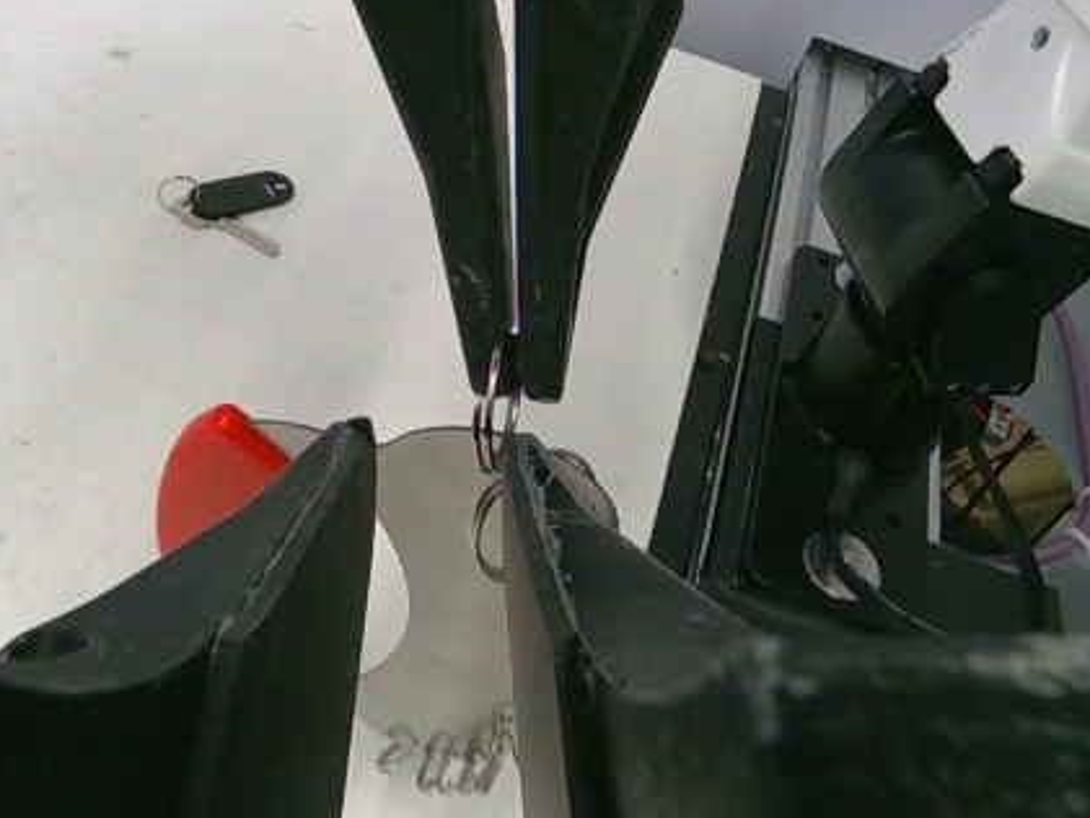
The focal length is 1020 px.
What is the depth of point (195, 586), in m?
0.088
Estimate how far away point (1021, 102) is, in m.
0.299
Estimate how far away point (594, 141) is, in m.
0.138
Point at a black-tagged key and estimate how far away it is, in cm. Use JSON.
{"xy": [244, 192], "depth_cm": 45.7}
